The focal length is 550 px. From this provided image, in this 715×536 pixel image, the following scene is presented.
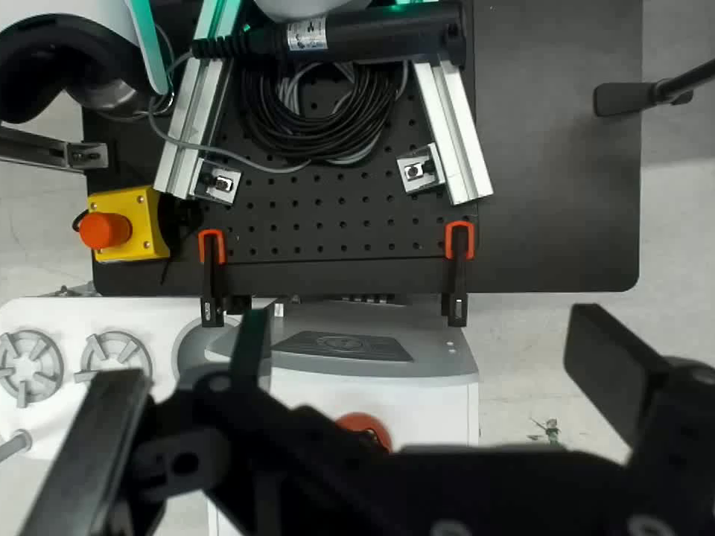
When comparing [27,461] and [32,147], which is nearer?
[32,147]

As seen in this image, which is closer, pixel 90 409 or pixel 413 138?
pixel 90 409

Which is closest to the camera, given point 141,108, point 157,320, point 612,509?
point 612,509

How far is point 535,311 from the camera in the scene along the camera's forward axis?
1.311 metres

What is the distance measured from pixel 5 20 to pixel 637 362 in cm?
56.4

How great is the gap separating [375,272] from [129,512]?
0.521 metres

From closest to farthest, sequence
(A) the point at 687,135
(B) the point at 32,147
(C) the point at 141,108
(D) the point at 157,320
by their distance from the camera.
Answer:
(B) the point at 32,147 < (C) the point at 141,108 < (D) the point at 157,320 < (A) the point at 687,135

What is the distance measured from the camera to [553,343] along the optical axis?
4.306 ft

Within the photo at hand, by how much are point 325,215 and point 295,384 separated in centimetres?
18.7

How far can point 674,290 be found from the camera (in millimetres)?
1285

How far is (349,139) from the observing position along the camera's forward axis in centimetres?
53.9

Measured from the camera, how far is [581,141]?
56.7 cm

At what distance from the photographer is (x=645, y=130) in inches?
49.74

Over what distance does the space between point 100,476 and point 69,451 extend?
10 mm

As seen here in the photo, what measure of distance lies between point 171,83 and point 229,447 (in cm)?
53.9

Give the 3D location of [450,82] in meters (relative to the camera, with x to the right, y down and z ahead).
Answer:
(0.087, -0.176, 0.525)

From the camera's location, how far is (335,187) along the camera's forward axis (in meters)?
0.586

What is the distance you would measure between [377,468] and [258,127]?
0.523 m

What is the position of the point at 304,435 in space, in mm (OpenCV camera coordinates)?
(-9, 28, 90)

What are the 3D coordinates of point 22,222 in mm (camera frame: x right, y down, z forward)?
(-913, -125, 1435)

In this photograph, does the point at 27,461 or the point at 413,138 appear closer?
the point at 413,138

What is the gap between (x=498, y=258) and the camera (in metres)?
0.584

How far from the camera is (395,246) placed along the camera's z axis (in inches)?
23.16
